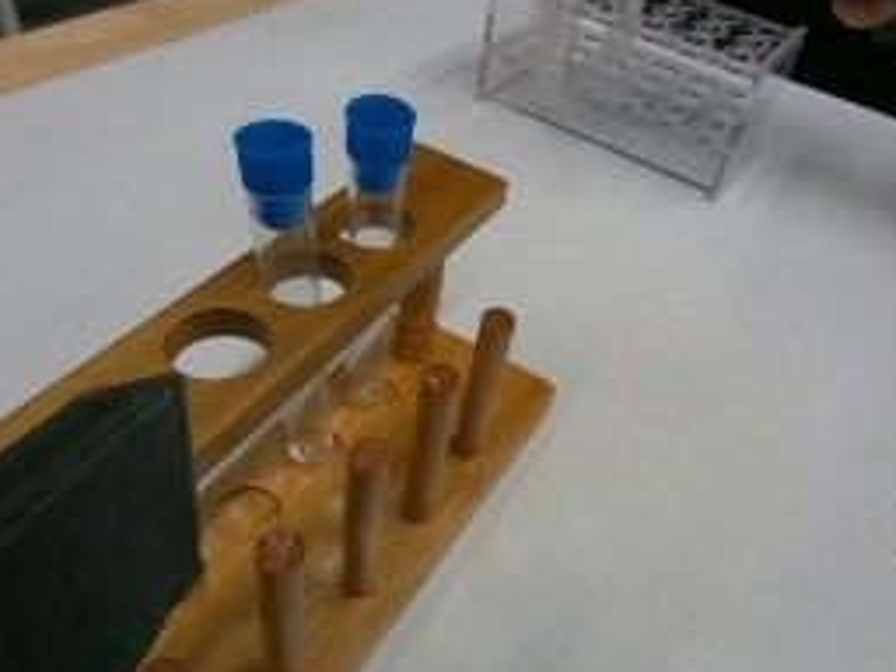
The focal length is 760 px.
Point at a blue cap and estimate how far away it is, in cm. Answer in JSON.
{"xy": [379, 117], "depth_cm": 17.6}
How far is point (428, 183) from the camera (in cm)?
22.4
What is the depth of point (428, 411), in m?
0.191
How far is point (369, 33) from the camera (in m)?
0.496
